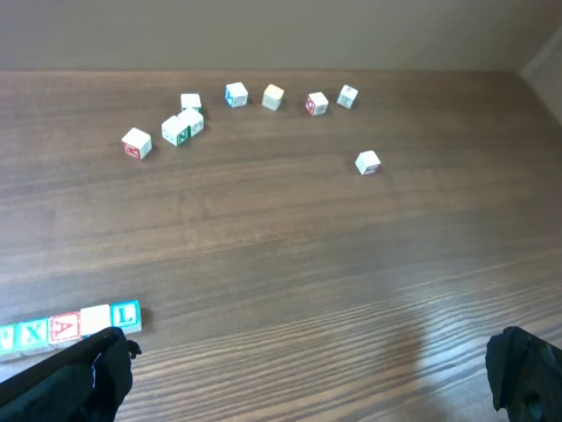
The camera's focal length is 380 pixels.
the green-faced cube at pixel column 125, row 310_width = 31 mm
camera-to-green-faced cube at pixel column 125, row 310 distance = 445 mm
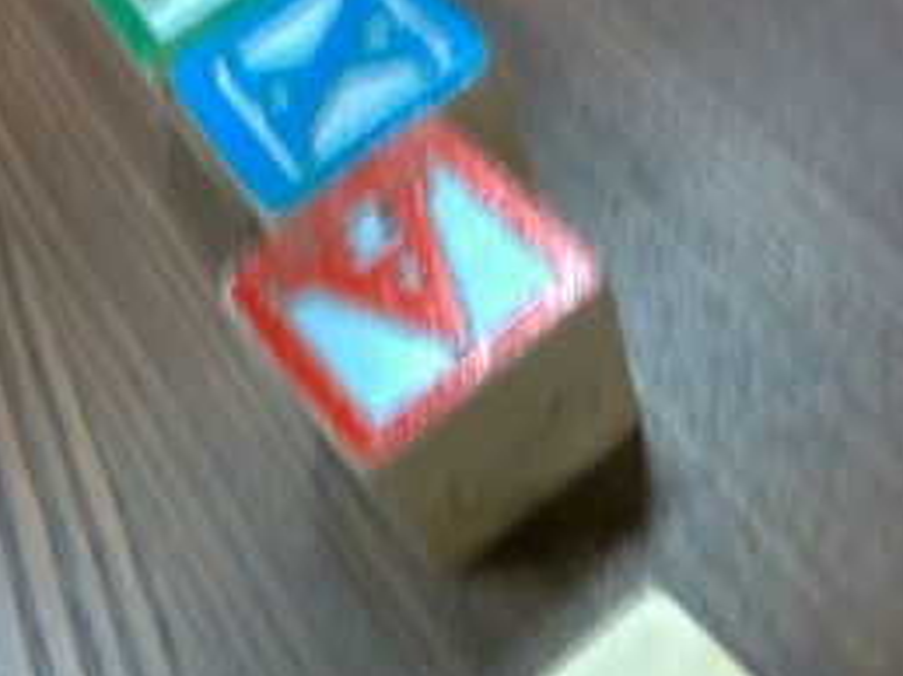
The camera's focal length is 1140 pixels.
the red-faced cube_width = 30 mm
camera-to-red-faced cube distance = 110 mm
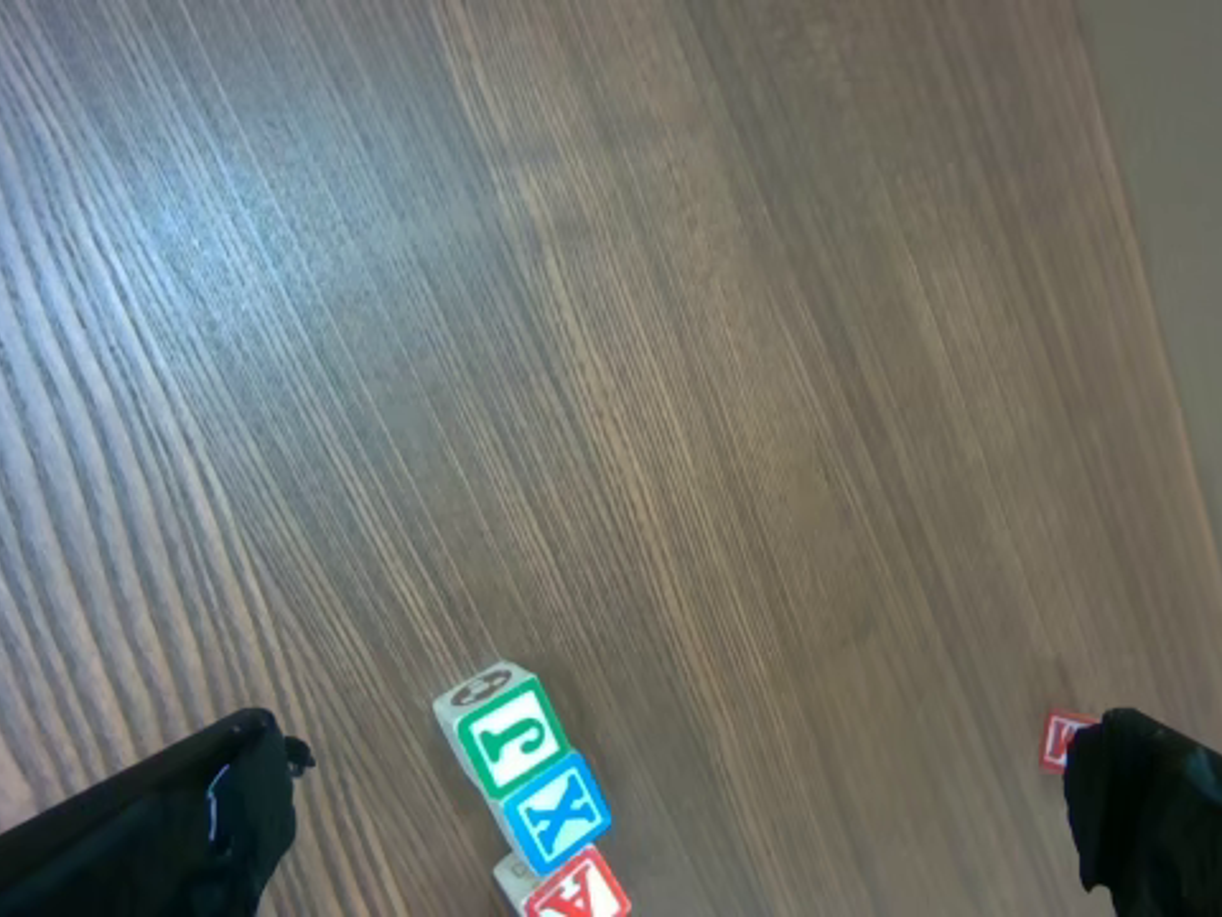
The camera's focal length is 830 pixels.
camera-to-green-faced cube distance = 258 mm
